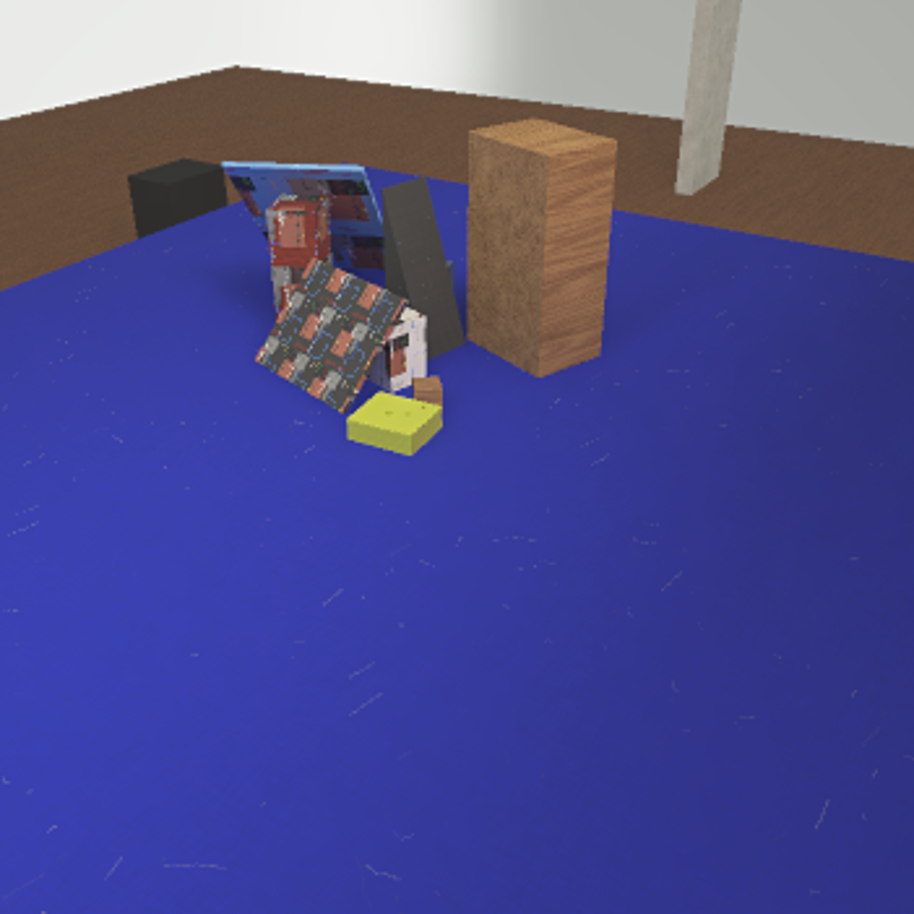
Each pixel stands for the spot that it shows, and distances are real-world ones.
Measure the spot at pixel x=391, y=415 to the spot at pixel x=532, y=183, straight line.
Roughly 9 inches.
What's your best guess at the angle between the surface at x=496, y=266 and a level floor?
Roughly 90°.
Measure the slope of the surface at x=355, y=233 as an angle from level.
Roughly 46°.
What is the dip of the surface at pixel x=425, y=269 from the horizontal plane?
Roughly 71°.
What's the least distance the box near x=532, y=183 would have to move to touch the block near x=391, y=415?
Roughly 5 inches.
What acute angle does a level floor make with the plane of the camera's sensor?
Roughly 58°.
